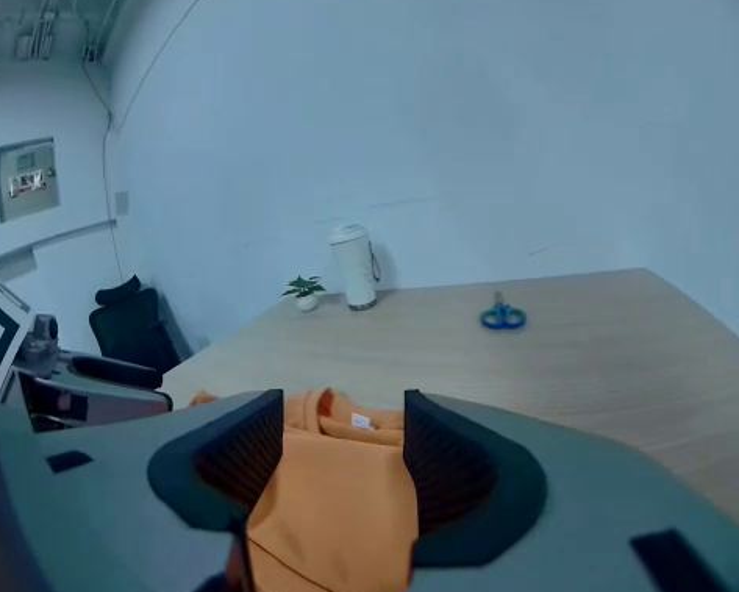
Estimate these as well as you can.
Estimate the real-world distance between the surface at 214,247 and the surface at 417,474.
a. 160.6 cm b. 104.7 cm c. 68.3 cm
b. 104.7 cm
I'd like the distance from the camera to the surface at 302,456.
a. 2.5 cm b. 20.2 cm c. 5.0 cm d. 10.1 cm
b. 20.2 cm
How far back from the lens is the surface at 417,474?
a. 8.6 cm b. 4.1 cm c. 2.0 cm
a. 8.6 cm
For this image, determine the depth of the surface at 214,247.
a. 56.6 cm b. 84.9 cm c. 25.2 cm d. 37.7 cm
b. 84.9 cm
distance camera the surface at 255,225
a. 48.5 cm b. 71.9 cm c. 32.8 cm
b. 71.9 cm
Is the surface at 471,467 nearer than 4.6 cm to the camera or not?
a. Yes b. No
b. No
